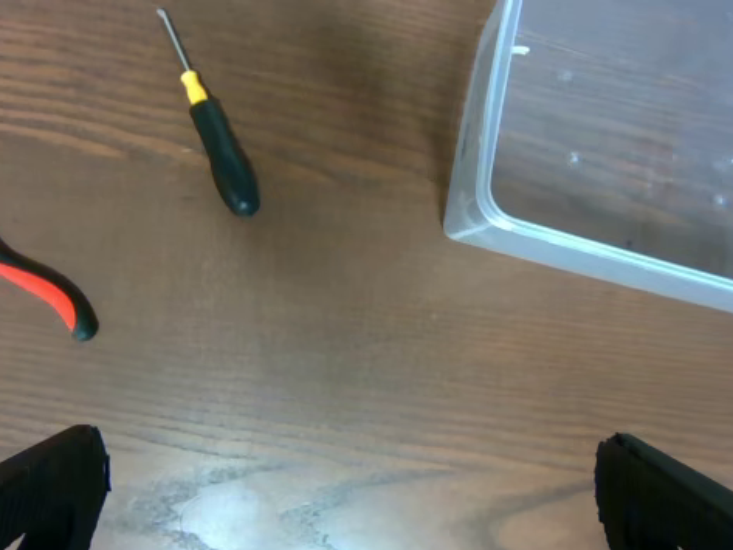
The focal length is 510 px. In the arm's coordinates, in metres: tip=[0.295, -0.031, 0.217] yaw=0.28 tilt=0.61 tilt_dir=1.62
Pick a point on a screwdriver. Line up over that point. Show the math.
Screwdriver: at (234, 178)
Going straight down, the gripper lands at: (297, 381)
Error right in the picture ~ -0.042 m
Error up in the picture ~ 0.125 m
Picture right, in the arm's axes = (cos(yaw), sin(yaw)) = (cos(0.28), sin(0.28)) = (0.961, 0.276)
Picture up, in the arm's axes = (-sin(yaw), cos(yaw)) = (-0.276, 0.961)
Move = error right * picture right + error up * picture up = -0.042 * (0.961, 0.276) + 0.125 * (-0.276, 0.961) = (-0.075, 0.109) m
Goal = tip + move = (0.295, -0.031) + (-0.075, 0.109) = (0.220, 0.078) m
Length of the move = sqrt((-0.075)**2 + 0.109**2) = 0.132 m
Lined up before the move (within 0.02 m)? 0.132 >= 0.02, so no
